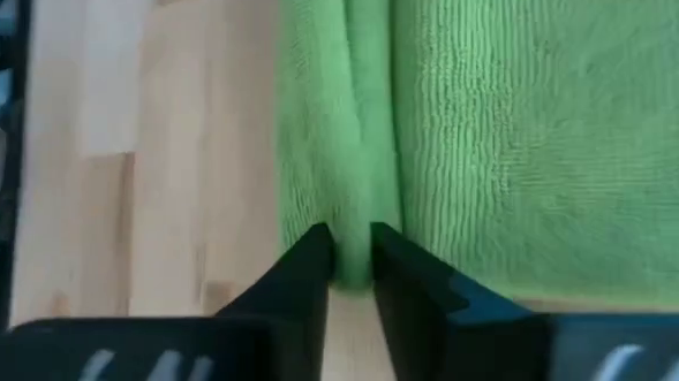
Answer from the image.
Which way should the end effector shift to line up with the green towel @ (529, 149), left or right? right
